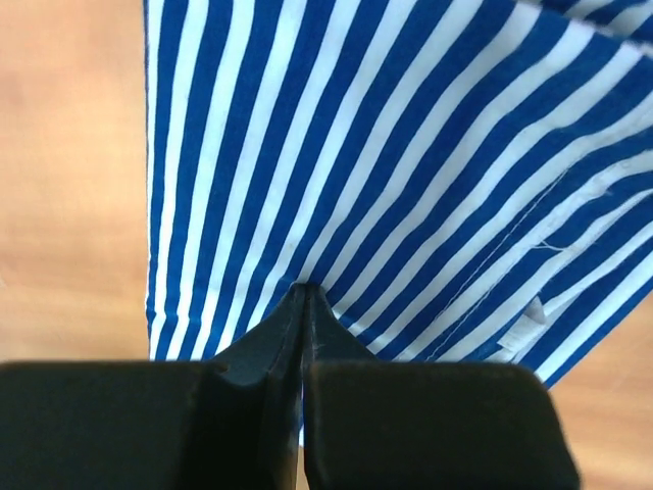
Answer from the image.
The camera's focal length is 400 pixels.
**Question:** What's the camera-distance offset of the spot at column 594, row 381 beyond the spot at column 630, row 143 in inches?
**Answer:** 2.3

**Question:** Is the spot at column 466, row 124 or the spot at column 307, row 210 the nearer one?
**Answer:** spot at column 466, row 124

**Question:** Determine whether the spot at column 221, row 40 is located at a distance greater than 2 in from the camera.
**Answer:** yep

